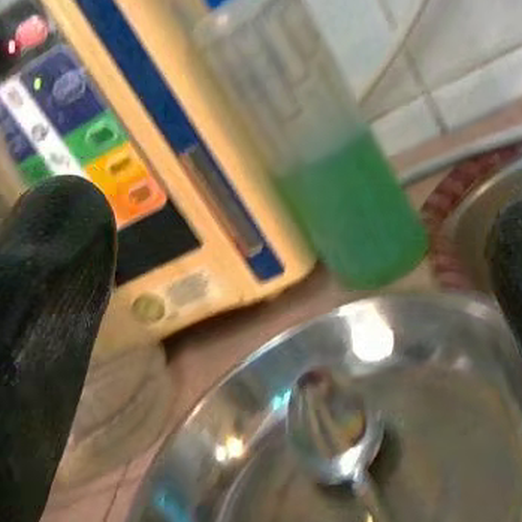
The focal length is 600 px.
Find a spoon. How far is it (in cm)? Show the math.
Pixel: (335, 433)
Endpoints: (329, 485), (382, 434)
Apparent size = sqrt((382 - 329)**2 + (485 - 434)**2) = 74 px
Actual size ~ 2.8 cm
Depth = focal length * actual size / apparent size = 600 * 2.8 / 74 = 22.7 cm
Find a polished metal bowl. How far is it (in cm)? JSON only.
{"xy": [464, 471], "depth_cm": 20.2}
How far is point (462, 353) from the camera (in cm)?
23.5
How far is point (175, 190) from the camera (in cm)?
33.3
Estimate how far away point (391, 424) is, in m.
0.236
